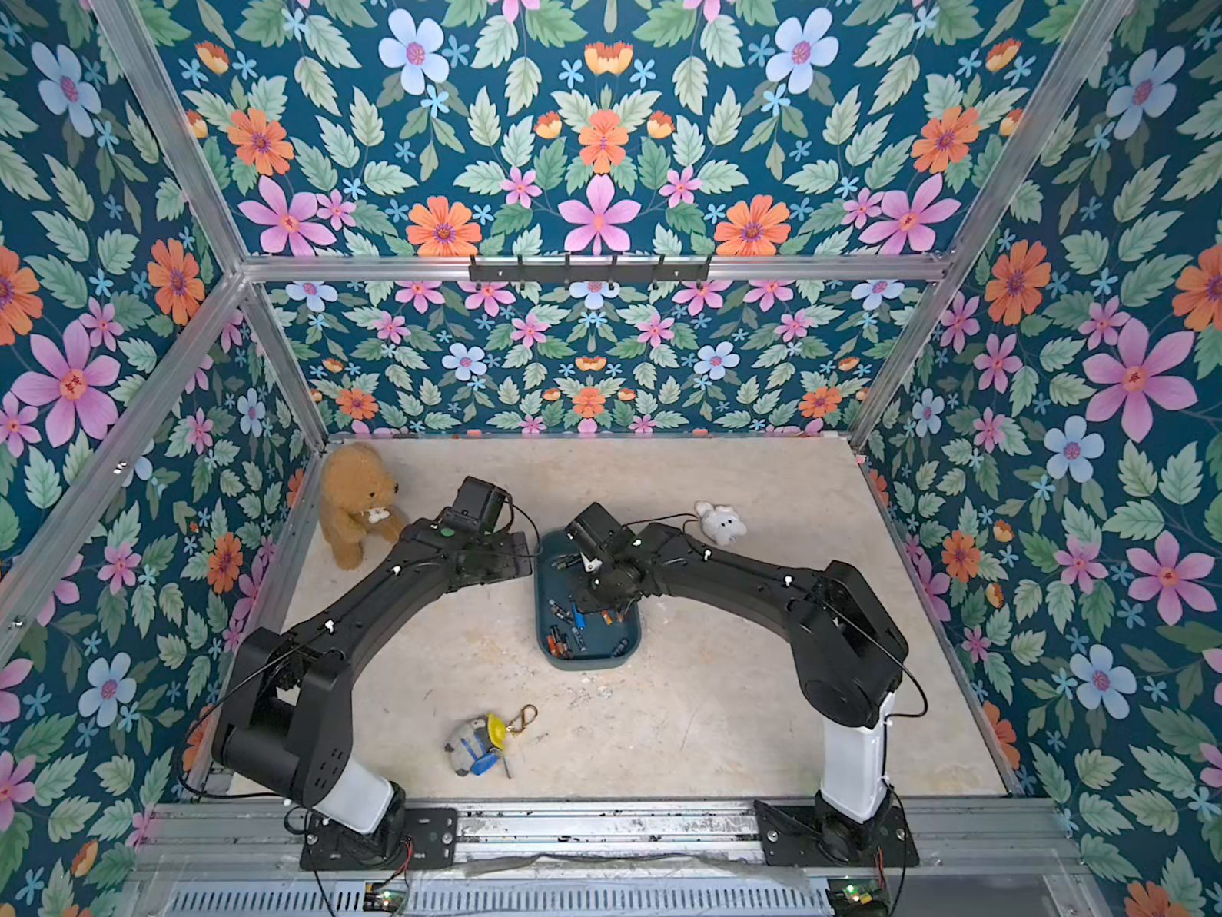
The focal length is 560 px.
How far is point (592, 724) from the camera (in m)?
0.853
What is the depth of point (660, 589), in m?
0.665
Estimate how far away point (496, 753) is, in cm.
79.6
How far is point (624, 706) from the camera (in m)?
0.869
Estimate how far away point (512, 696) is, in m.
0.881
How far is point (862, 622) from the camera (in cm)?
52.1
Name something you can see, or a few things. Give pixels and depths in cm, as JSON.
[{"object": "keychain toy with yellow cap", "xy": [476, 745], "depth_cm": 79.1}]
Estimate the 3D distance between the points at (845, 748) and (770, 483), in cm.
65.0
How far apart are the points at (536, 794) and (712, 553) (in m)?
0.450
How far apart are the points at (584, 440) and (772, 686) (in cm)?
61.5
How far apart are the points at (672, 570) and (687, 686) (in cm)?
34.9
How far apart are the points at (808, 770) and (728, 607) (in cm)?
40.2
